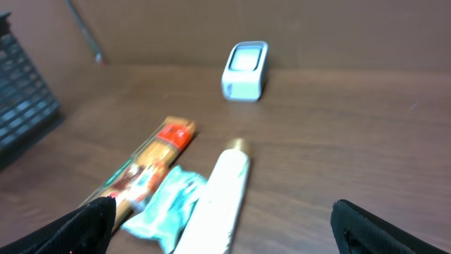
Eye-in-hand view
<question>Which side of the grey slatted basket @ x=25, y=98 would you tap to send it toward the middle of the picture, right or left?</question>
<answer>left</answer>
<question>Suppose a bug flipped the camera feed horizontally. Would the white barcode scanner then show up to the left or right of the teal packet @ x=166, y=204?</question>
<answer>left</answer>
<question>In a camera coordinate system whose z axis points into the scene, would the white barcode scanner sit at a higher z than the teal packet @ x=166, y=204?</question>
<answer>yes</answer>
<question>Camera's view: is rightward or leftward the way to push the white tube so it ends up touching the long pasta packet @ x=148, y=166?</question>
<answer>leftward</answer>
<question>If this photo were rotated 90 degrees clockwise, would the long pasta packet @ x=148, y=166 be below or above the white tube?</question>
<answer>above</answer>
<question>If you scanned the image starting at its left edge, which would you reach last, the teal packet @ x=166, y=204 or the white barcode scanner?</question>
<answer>the white barcode scanner</answer>
